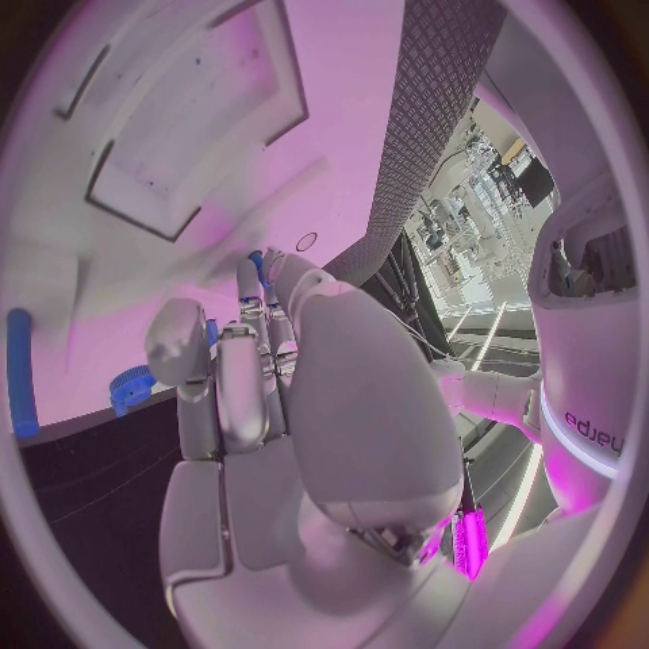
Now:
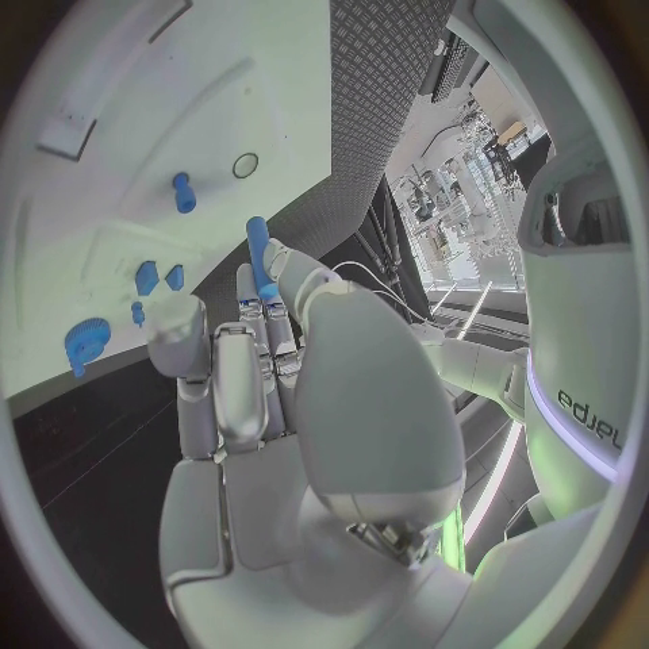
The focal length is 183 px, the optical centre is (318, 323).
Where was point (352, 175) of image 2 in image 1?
[380, 232]
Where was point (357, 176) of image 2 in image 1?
[384, 232]
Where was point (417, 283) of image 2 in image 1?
[433, 315]
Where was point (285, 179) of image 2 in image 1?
[331, 246]
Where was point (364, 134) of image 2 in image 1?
[395, 201]
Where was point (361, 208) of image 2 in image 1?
[383, 254]
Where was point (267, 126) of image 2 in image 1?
[327, 210]
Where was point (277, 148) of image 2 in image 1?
[331, 224]
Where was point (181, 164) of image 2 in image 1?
[258, 243]
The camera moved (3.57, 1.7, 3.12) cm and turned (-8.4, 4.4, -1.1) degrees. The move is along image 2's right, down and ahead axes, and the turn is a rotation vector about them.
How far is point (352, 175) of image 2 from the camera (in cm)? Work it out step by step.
Same point in image 1: (380, 232)
Lens distortion: too large to triangulate
Depth by eye ≈ 24.1 cm
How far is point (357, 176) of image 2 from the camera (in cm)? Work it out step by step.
Same point in image 1: (384, 232)
Lens distortion: too large to triangulate
Depth by eye ≈ 25.1 cm
